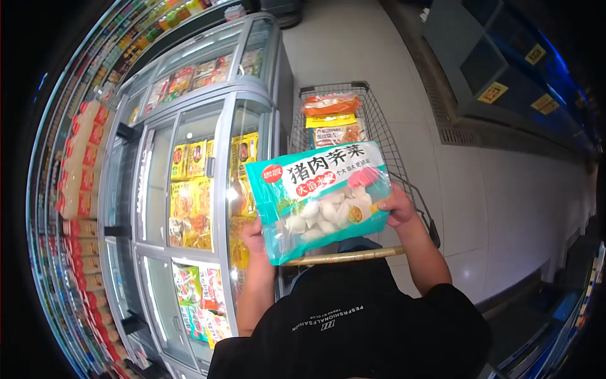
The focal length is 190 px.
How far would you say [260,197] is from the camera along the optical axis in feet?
1.25

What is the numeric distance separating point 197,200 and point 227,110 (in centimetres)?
55.4

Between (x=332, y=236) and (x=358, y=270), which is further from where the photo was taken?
(x=358, y=270)

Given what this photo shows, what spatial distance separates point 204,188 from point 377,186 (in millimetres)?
942

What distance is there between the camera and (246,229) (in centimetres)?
36.0

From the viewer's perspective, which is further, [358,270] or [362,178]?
[358,270]

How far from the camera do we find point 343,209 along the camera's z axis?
36.9cm

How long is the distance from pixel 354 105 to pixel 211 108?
26.19 inches

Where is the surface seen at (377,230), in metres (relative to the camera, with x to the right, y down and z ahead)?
(0.124, 0.071, 0.386)

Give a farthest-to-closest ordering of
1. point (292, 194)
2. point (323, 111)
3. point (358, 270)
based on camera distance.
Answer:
point (323, 111), point (358, 270), point (292, 194)

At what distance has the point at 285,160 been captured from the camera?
38.2 cm

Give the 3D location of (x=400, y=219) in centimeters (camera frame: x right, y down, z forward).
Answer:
(17.6, 4.8, 38.1)

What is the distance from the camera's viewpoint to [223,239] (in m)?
0.63

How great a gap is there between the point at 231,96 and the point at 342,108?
0.51 metres

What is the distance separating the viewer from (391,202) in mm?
349

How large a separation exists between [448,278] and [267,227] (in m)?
0.42

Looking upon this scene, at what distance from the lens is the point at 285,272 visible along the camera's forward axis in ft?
5.53

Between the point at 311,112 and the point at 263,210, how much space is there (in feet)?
2.11

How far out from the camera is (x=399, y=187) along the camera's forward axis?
14.78 inches

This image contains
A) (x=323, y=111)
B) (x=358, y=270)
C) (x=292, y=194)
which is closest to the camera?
(x=292, y=194)

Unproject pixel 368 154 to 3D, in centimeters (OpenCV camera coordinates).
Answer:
(10.3, -8.3, 37.1)

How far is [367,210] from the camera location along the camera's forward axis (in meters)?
0.36
